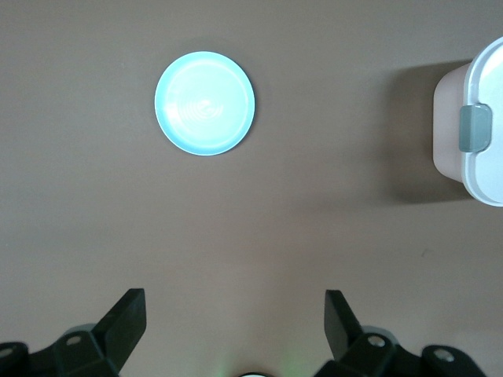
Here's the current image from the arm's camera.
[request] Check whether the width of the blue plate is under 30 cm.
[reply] Yes.
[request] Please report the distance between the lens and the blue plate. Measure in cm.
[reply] Approx. 56.7 cm.
